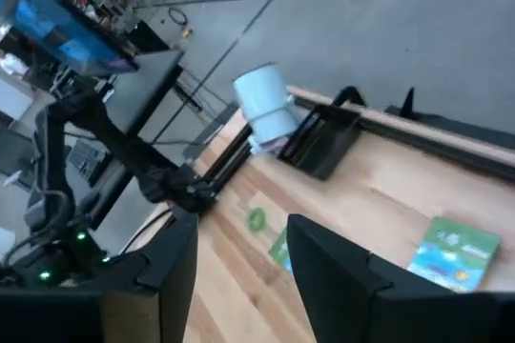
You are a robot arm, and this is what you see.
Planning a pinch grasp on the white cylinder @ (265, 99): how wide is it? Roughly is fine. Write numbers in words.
four inches
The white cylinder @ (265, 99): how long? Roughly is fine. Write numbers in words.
six inches
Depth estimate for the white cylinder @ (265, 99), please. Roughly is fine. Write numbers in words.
twenty-five inches
